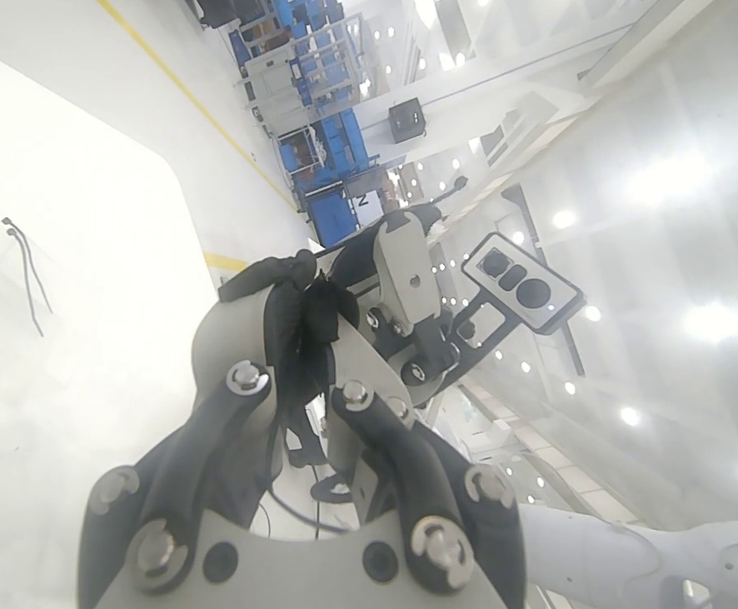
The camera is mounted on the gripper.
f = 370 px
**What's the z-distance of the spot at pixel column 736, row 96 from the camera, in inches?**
151.6 in.

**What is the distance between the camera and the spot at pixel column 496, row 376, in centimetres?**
759.0 cm.

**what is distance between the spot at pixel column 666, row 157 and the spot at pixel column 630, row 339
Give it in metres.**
2.249 m.

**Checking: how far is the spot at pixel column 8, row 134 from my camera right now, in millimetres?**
304 mm.

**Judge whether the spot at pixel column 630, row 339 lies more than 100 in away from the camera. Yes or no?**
Yes.

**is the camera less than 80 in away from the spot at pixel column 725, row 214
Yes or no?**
No.

